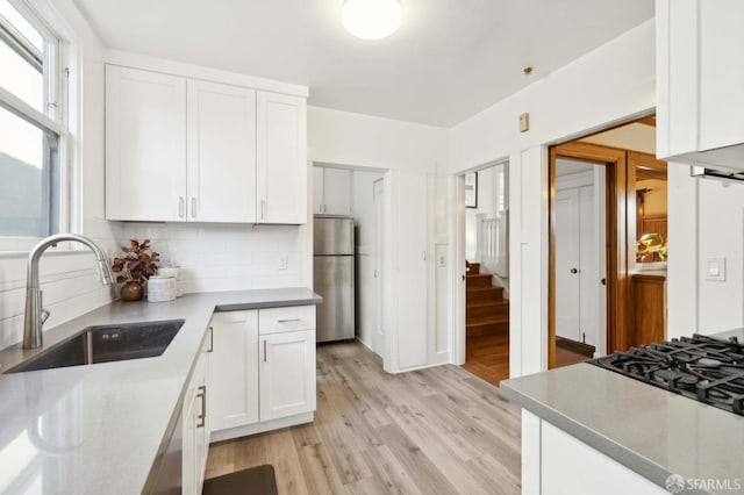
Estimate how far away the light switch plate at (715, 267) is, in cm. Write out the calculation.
Endpoints: (715, 256), (715, 281)
Physical size ≈ 12.0 cm
Size in pixels = 281 - 256 = 25 px
Focal length ≈ 320 px
Depth = focal length · physical size / size in pixels = 320 · 12.0 / 25 = 153.6 cm
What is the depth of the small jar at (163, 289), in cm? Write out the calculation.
Endpoints: (146, 289), (176, 289)
Physical size ≈ 19.4 cm
Size in pixels = 176 - 146 = 30 px
Depth = focal length · physical size / size in pixels = 320 · 19.4 / 30 = 206.9 cm
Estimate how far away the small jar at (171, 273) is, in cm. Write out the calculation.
Endpoints: (160, 267), (182, 294)
Physical size ≈ 24.7 cm
Size in pixels = √((182 - 160)² + (294 - 267)²) = 35 px
Depth = focal length · physical size / size in pixels = 320 · 24.7 / 35 = 225.8 cm
